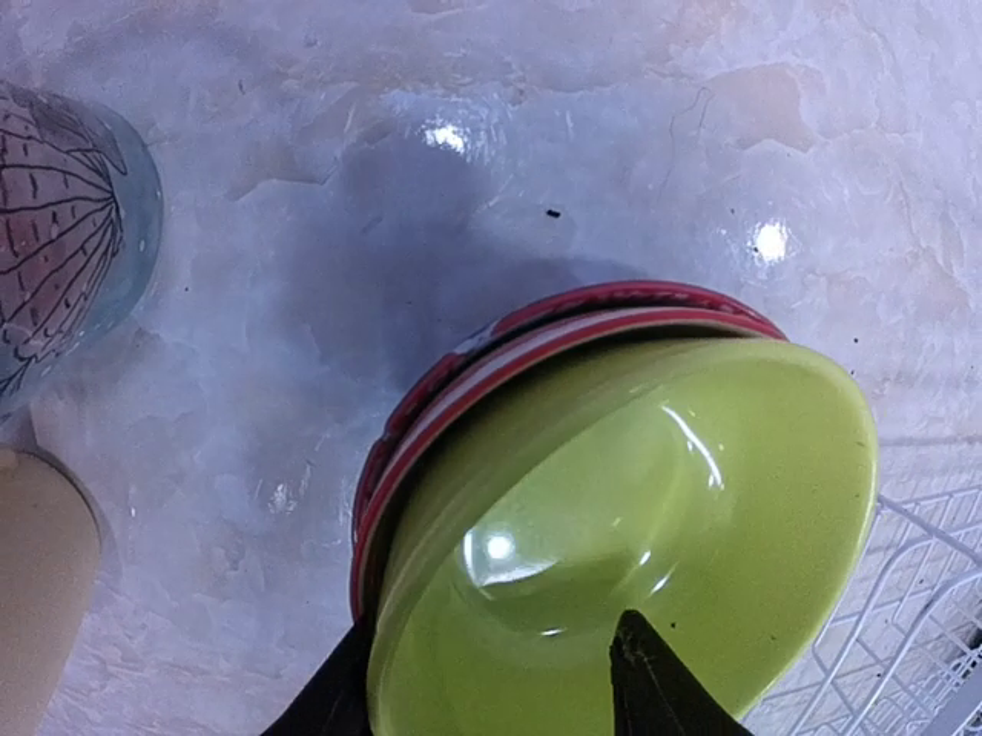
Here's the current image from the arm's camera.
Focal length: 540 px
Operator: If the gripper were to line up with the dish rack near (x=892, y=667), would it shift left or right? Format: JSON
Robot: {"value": "right"}
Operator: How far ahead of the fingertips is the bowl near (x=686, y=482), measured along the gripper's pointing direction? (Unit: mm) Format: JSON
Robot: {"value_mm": 52}
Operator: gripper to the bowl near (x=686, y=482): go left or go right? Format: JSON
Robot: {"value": "right"}
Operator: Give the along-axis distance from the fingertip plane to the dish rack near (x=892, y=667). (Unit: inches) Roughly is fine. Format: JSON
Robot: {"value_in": 3}
